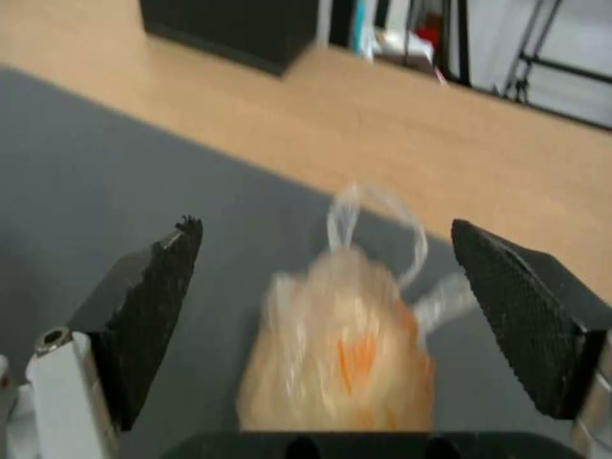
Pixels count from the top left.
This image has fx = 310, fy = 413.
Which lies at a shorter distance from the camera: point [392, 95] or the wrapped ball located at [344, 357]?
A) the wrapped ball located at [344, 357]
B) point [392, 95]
A)
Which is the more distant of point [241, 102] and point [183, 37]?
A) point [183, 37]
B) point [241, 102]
A)
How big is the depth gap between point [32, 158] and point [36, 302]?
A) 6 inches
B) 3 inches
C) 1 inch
B)
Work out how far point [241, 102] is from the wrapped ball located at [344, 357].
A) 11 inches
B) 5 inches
A)
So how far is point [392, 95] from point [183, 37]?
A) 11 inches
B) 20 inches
A)
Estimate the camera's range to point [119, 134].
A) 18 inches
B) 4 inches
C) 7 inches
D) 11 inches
D)
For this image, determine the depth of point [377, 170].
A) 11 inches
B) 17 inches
A)
